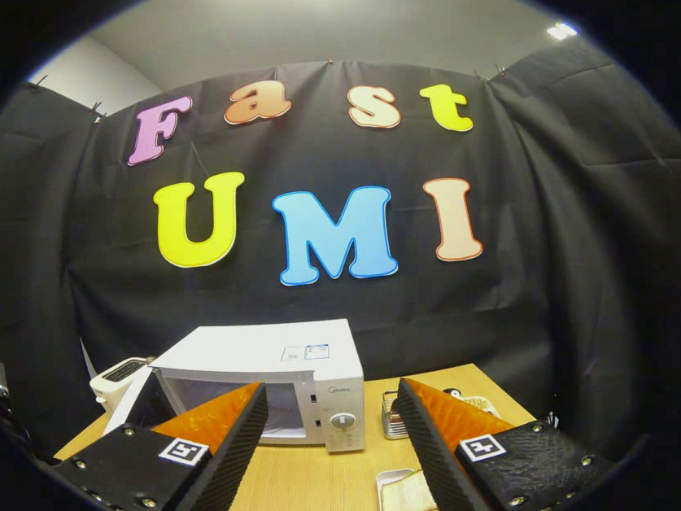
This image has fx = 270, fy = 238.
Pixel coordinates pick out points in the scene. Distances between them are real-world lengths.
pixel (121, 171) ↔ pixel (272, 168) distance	24 inches.
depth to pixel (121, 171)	26 inches.
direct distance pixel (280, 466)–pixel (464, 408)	19 inches.
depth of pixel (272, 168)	29 inches.
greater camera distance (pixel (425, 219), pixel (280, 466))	Pixel (425, 219).
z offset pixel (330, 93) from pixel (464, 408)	27 inches.
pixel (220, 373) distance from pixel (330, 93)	39 inches.
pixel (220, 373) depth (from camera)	14 inches.
